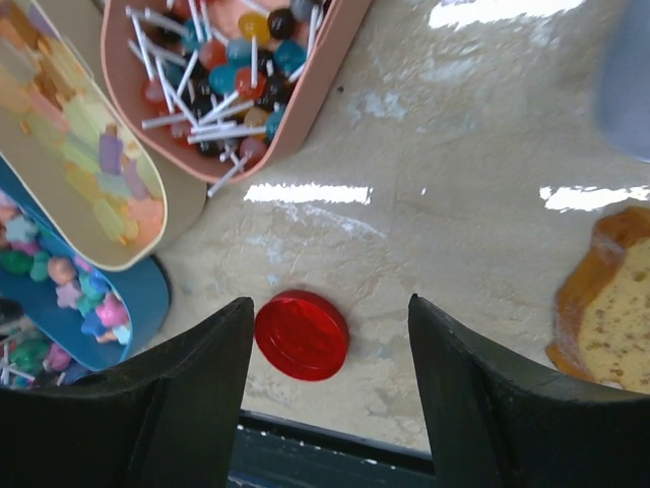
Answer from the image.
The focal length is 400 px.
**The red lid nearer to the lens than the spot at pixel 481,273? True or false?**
false

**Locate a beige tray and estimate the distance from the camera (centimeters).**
76,153, 26.6 cm

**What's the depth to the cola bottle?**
cola bottle not visible

